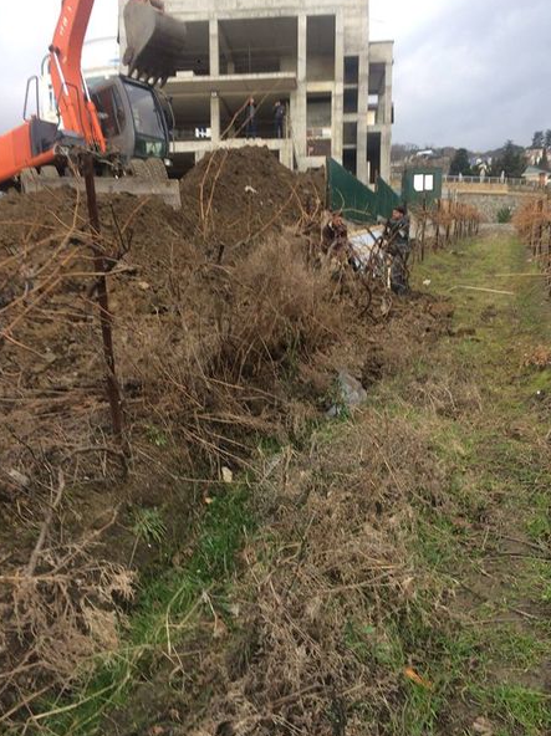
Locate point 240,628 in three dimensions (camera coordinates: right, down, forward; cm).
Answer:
(-16, 119, 283)

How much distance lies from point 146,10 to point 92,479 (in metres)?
9.41

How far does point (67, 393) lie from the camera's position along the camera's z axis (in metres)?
4.34

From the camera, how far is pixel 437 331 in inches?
335

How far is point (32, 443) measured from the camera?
12.0ft

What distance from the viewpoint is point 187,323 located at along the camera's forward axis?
16.2 feet

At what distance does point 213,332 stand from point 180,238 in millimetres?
3572

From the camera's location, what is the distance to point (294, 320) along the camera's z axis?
5.66m

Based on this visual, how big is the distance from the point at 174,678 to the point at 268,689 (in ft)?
1.42

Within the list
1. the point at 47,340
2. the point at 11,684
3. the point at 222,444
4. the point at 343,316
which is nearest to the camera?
the point at 11,684

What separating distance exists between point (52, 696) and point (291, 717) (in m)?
0.98

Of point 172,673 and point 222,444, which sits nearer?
point 172,673

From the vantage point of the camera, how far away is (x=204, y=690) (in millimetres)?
2509

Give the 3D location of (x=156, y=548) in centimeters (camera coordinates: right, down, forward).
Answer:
(-66, 101, 347)

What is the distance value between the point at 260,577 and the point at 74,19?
454 inches

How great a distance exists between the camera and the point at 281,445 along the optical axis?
481 cm

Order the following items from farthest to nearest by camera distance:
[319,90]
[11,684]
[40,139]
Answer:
1. [319,90]
2. [40,139]
3. [11,684]

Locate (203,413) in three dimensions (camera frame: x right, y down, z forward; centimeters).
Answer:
(-53, 33, 458)

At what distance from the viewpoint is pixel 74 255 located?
2873 millimetres

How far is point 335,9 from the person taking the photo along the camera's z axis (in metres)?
36.8

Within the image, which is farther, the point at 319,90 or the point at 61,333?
the point at 319,90

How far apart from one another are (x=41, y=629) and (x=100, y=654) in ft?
0.87

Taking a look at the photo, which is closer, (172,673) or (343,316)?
(172,673)
